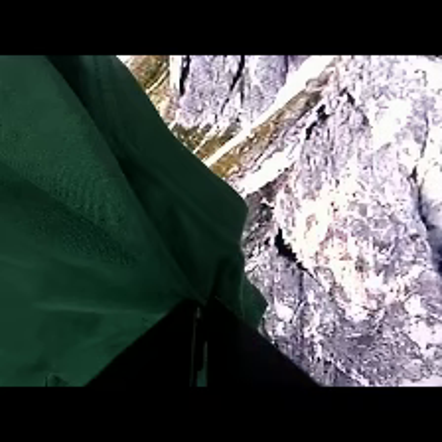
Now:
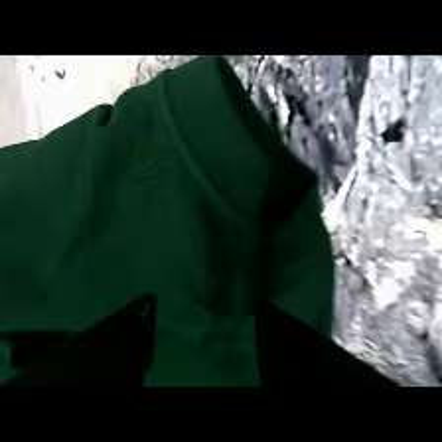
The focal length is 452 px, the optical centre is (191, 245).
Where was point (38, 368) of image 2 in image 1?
on the gripper
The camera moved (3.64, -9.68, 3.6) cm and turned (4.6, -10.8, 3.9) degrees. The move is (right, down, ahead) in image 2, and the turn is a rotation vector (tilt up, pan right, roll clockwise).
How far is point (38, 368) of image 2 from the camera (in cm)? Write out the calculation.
In image 1: it moves with the camera, so can't triangulate
Depth by eye: about 10.9 cm
